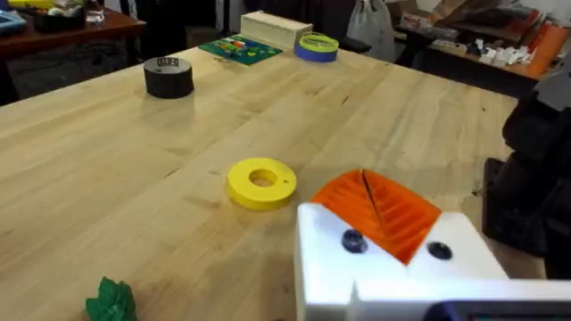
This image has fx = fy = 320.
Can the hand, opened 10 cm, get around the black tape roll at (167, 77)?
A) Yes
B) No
A
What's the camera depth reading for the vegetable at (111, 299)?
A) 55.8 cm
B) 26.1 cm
B
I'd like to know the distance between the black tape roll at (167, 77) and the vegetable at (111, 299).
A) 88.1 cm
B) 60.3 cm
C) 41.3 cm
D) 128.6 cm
C
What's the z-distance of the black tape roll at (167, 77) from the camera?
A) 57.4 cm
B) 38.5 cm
A
